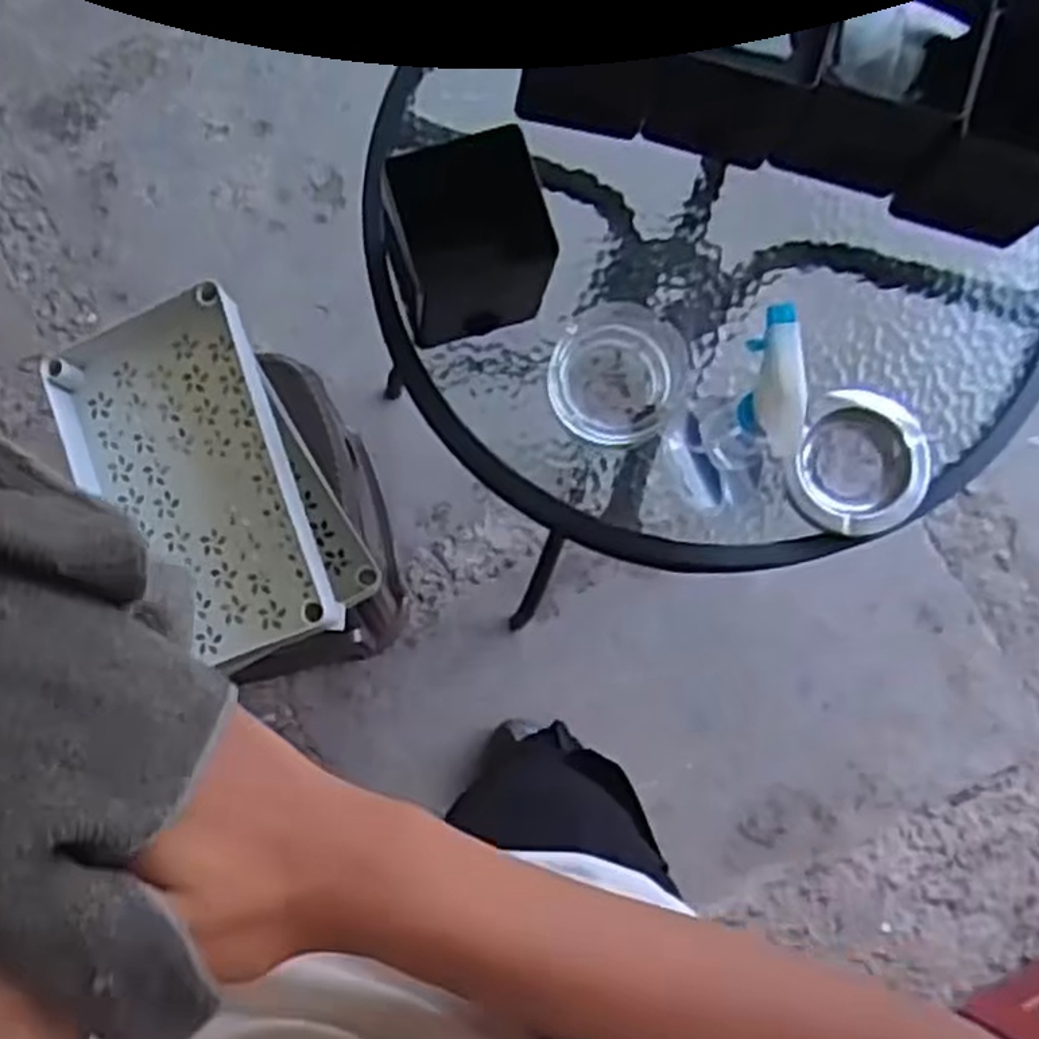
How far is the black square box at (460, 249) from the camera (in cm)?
77.5
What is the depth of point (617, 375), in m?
0.784
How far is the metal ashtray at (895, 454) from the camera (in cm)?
80.0
